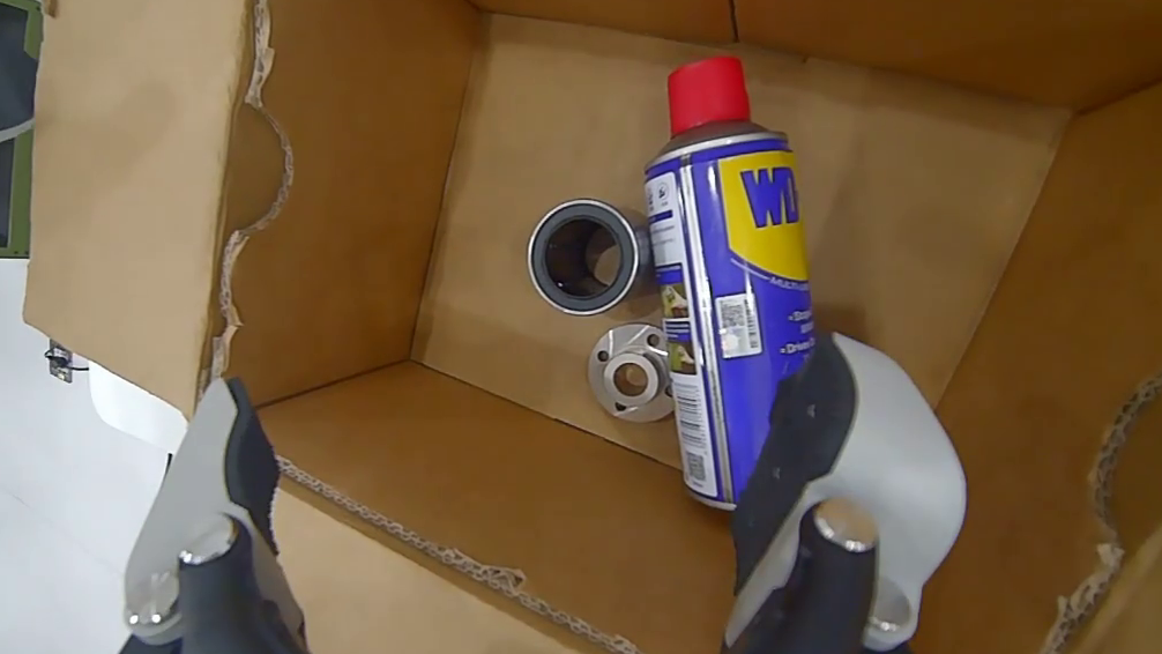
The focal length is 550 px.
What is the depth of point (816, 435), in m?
0.09
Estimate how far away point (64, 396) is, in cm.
163.4
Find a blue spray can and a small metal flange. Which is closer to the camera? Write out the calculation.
Blue spray can: at (732, 305), depth ≈ 22.8 cm
Small metal flange: at (633, 373), depth ≈ 30.7 cm
Comparison: 22.8 < 30.7
Answer: blue spray can
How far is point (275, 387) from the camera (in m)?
0.28
